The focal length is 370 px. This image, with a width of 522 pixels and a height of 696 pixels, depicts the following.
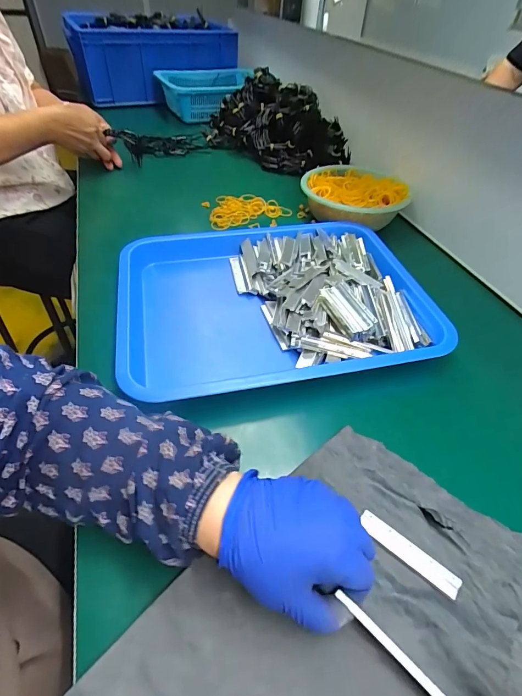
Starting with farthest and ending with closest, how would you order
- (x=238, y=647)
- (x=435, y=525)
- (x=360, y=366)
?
1. (x=360, y=366)
2. (x=435, y=525)
3. (x=238, y=647)

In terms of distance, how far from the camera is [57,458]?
0.264m

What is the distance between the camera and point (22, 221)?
807 mm

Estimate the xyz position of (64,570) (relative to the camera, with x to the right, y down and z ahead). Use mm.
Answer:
(-211, 239, 398)

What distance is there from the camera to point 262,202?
0.699m

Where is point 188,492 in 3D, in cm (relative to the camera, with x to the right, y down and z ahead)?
(-4.8, 9.5, 24.3)

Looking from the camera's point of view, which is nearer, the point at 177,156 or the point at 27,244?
the point at 27,244

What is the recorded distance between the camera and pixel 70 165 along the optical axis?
1.006 meters

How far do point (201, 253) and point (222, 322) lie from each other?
0.153 metres

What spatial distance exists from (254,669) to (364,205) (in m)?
0.597

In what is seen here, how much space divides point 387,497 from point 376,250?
374 mm

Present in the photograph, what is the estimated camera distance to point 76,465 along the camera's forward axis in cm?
26.3

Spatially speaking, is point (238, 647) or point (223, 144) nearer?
point (238, 647)

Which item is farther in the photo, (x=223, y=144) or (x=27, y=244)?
(x=223, y=144)

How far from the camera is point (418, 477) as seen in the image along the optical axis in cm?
34.6

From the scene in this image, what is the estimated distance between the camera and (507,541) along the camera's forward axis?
1.014 feet

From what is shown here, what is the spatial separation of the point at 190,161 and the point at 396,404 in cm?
79.2

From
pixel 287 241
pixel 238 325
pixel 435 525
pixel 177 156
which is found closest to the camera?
pixel 435 525

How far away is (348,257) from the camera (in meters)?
0.558

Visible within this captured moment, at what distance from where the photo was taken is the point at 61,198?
0.882 metres

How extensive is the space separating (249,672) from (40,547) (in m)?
0.284

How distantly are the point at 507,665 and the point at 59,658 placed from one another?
13.56 inches

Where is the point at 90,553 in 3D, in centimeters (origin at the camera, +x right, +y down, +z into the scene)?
(-13.4, 16.1, 29.2)
